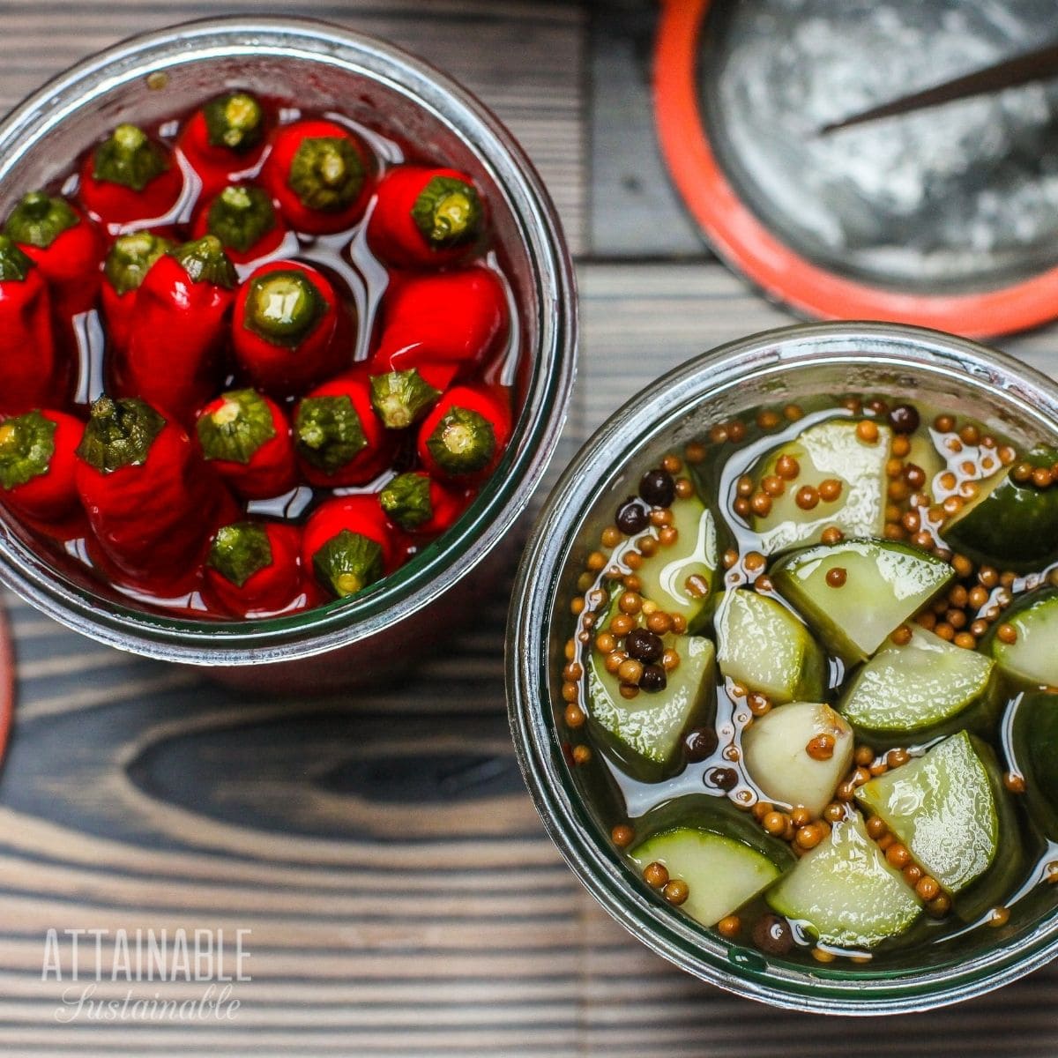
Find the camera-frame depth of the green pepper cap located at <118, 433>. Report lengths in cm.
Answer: The camera is 25.6 cm from the green pepper cap located at <118, 433>.
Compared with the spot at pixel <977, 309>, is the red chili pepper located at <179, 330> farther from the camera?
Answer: No.
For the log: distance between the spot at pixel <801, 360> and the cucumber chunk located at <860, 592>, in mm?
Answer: It's about 40 mm.
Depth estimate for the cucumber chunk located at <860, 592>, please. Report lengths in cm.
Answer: 27.6 cm, roughly.
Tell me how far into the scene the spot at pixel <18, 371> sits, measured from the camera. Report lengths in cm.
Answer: 27.7 cm, roughly.
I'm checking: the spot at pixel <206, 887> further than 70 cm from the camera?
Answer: No.
